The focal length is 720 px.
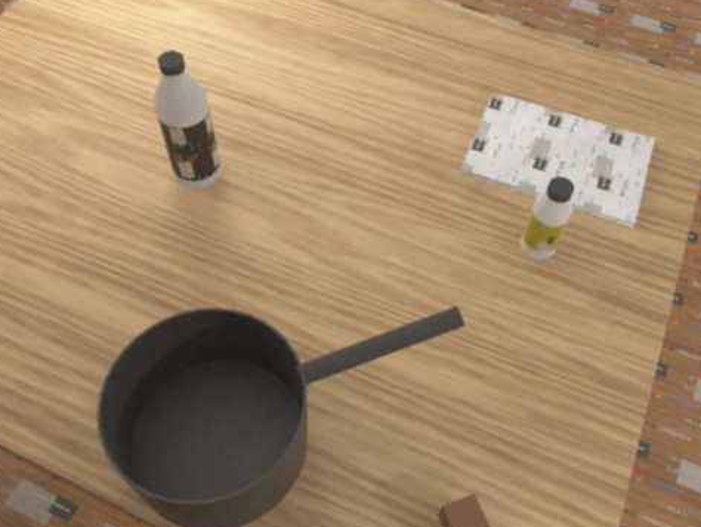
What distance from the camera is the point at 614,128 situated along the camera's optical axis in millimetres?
1048

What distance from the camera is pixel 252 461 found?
2.550 feet

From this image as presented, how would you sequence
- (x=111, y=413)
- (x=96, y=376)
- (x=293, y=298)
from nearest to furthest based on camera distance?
1. (x=111, y=413)
2. (x=96, y=376)
3. (x=293, y=298)

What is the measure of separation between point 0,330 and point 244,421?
319mm

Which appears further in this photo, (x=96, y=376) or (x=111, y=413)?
(x=96, y=376)

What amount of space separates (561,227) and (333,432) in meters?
0.368

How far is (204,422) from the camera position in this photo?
2.625 ft

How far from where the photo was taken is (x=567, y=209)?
0.857 metres

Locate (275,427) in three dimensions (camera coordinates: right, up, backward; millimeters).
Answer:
(-82, -180, -798)

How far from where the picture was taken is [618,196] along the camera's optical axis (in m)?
0.978

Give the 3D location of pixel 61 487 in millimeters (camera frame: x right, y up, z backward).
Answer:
(-542, -420, -1363)

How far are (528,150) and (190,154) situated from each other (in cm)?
47.0

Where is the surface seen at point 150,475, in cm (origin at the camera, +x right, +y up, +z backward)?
(-21.2, -22.4, -76.7)

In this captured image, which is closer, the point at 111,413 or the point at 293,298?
the point at 111,413

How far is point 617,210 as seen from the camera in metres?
0.964

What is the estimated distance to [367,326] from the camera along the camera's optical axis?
0.874 metres

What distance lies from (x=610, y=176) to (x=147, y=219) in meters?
0.634

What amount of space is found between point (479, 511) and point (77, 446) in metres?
0.433

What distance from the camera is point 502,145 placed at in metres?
1.025

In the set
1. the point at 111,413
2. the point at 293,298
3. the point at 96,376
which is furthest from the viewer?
the point at 293,298

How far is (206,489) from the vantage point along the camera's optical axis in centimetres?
76.0

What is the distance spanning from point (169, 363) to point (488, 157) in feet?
1.697
